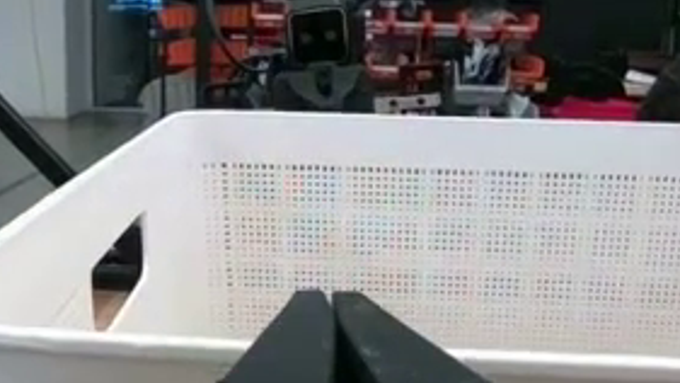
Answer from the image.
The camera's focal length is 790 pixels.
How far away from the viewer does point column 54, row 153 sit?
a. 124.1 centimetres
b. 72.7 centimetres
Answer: b
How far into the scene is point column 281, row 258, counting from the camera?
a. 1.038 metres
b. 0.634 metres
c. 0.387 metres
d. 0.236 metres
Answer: c
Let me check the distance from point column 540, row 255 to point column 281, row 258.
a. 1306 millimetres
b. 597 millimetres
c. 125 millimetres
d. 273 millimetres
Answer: c
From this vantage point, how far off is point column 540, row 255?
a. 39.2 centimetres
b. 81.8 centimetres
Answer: a
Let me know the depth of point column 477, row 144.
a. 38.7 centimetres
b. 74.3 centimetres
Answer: a
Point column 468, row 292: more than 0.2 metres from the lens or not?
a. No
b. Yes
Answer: b
